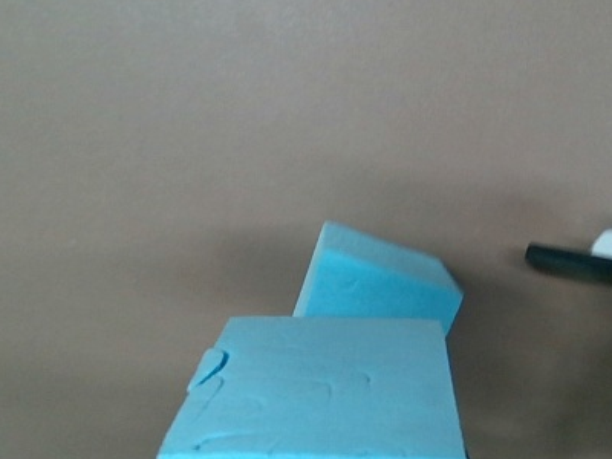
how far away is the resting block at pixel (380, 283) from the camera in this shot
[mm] 205mm
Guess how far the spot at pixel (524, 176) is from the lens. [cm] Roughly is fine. 27cm
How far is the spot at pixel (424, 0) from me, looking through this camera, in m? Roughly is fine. 0.26m
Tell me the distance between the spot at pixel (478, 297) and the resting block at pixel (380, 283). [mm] 98mm
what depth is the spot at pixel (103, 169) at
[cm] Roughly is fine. 28cm
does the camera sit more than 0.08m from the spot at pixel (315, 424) Yep
